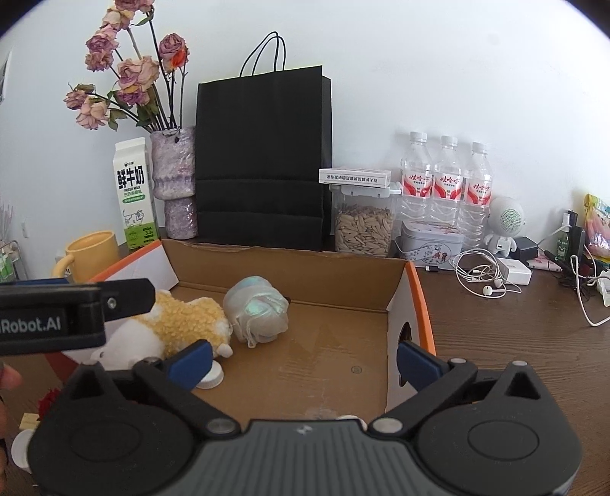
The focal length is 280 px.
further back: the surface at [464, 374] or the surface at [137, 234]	surface at [137, 234]
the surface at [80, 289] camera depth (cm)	8.4
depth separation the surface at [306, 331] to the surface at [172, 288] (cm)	7.3
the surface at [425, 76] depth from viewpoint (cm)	41.1
